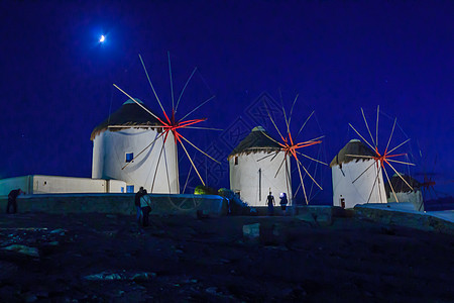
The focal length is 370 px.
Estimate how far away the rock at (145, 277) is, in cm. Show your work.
Edge pixels: (130, 278), (156, 274)
Actual size ≈ 33.1 cm
Size in pixels = √((156 - 130)² + (278 - 274)²) = 26 px
Distance = focal length × actual size / size in pixels = 370 × 33.1 / 26 = 471.0 cm
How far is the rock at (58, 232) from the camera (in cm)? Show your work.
Edge pixels: (50, 231), (64, 233)
Actual size ≈ 29.0 cm
Size in pixels = √((64 - 50)² + (233 - 231)²) = 14 px
Distance = focal length × actual size / size in pixels = 370 × 29.0 / 14 = 766.4 cm
